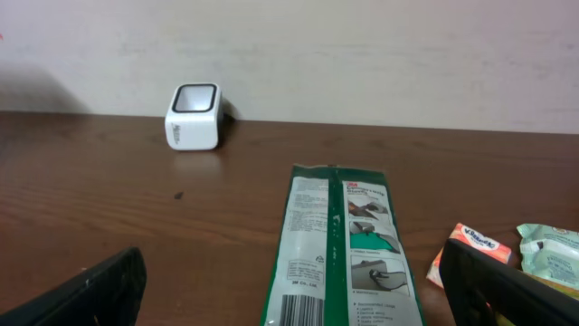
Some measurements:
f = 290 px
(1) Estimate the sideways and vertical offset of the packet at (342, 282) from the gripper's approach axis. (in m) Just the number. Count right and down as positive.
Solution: (+0.05, +0.14)
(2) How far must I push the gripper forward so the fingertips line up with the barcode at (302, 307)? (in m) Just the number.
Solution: 0.10
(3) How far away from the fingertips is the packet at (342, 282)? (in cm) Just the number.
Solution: 20
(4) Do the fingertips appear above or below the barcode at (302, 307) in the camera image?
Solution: Above
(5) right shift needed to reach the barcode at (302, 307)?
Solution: Yes
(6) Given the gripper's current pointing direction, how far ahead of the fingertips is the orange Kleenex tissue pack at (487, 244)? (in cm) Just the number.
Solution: 16
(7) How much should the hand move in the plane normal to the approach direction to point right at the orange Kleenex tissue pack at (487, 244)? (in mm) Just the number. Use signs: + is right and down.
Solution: (+199, +125)
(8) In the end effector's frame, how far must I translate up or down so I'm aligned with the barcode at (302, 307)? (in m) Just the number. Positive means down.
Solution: +0.14
